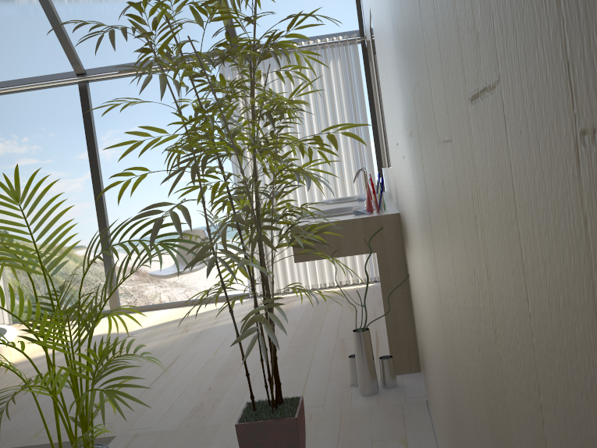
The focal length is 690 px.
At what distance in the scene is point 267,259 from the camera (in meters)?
5.88

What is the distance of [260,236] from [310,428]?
3.24 ft

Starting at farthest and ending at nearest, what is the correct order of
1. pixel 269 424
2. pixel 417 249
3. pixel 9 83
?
pixel 9 83, pixel 269 424, pixel 417 249

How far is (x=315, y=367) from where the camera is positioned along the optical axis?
369cm

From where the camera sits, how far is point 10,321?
6216mm

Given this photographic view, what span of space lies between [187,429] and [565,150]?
2883 mm

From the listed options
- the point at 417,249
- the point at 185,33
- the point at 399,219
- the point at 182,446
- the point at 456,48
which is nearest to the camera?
the point at 456,48

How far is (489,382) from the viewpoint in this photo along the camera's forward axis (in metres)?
0.86

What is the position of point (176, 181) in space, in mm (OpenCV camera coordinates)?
(-337, -119, 1932)

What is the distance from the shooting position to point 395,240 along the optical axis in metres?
3.29

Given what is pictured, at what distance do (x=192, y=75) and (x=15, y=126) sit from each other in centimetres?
1426

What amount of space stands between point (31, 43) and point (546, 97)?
16.4m

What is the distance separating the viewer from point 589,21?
32cm

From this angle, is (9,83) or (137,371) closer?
(137,371)

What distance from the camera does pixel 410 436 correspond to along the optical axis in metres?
2.61

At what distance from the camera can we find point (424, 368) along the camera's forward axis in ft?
9.31

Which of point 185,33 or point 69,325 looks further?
point 185,33

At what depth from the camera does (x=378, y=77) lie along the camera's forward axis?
12.5ft

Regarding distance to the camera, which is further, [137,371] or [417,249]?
[137,371]

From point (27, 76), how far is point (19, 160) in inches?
72.7

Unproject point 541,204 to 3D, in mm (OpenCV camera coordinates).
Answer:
(165, -13, 462)

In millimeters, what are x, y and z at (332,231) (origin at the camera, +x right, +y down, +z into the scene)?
(162, 35, 3318)

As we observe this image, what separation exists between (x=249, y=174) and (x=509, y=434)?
203 inches
